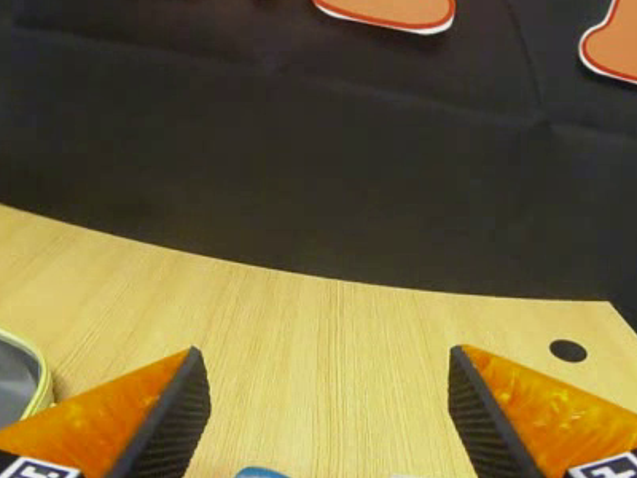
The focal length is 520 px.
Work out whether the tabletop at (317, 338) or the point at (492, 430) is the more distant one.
tabletop at (317, 338)
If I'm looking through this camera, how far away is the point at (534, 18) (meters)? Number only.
0.425
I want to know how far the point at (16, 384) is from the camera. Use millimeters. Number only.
351
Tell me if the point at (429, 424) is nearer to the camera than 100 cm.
Yep.
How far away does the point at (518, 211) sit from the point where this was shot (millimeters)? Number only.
563
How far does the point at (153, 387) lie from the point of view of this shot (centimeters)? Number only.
13.3
